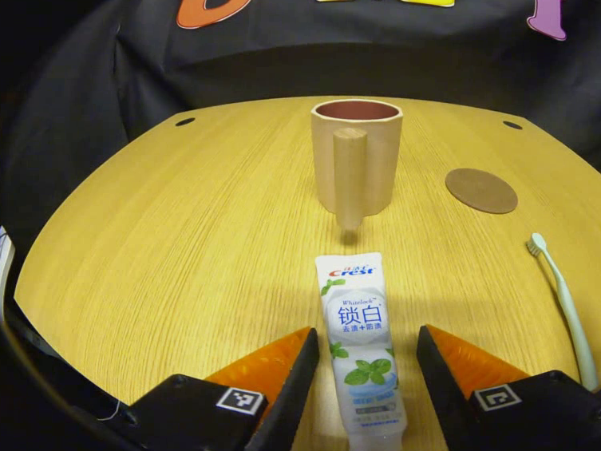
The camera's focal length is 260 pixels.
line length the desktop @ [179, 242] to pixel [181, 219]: 0.04 m
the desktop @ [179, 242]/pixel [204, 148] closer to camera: the desktop @ [179, 242]
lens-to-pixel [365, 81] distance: 0.55 m
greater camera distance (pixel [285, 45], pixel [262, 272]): pixel [285, 45]
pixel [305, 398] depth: 0.10 m
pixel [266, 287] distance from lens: 0.18 m
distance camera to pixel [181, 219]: 0.25 m
